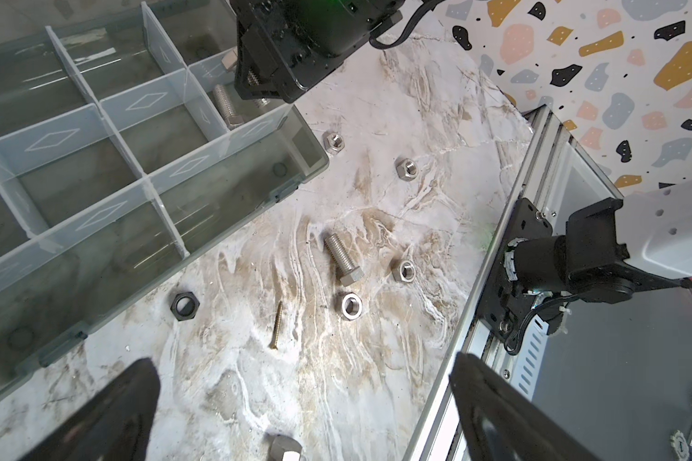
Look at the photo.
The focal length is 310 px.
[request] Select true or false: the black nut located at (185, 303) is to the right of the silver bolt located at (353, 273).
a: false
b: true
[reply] a
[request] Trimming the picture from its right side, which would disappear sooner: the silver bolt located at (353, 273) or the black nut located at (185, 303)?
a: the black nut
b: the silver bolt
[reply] b
